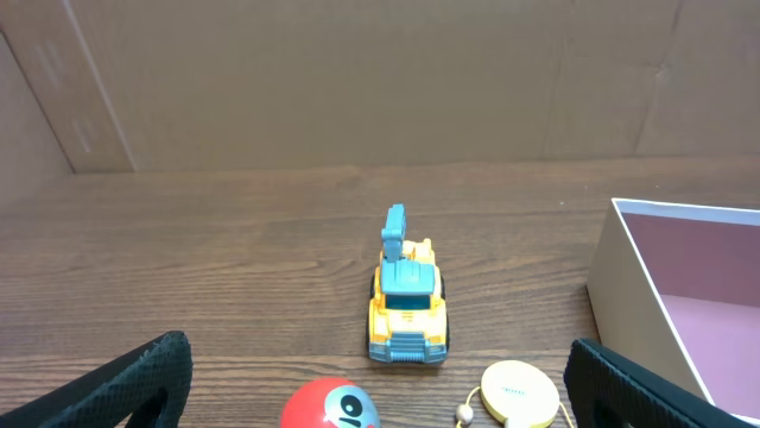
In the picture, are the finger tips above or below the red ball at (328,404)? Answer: In the picture, the finger tips are above the red ball at (328,404).
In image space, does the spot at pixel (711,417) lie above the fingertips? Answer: No.
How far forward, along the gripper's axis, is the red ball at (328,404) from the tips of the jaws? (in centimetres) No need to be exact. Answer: 7 cm along the approach axis.
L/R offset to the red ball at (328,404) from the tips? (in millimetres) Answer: Maybe 28 mm to the left.
